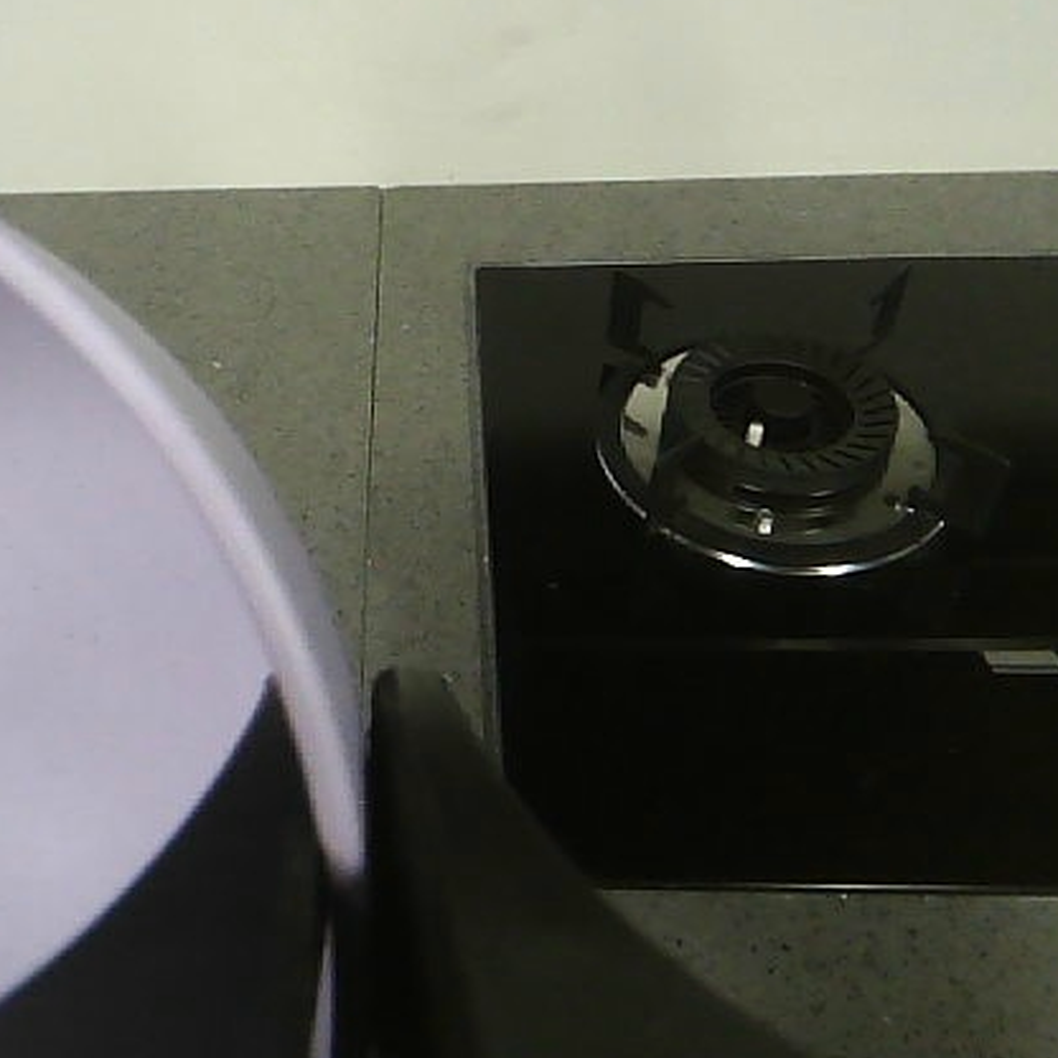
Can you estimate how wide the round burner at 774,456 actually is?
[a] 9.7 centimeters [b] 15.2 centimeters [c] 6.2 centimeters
b
